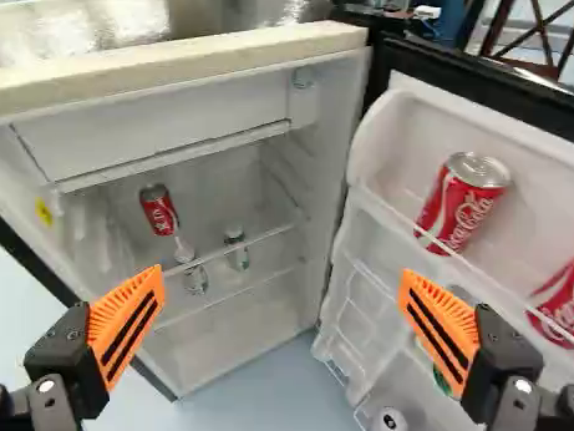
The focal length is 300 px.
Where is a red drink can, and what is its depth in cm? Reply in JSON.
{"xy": [471, 181], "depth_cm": 26.9}
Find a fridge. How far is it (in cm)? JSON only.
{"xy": [305, 135], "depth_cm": 54.5}
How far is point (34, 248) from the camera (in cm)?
32.3
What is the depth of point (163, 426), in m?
0.724
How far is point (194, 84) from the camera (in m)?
0.290
